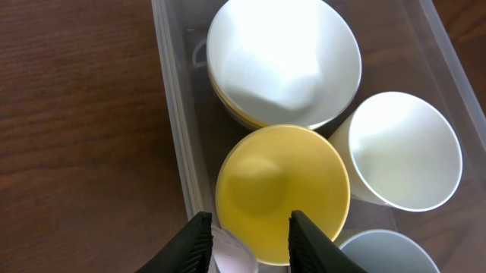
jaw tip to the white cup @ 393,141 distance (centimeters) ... 16.1
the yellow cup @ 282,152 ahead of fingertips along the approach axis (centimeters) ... 6.6
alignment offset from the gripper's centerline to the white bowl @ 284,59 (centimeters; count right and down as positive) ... 3.8, -3.6
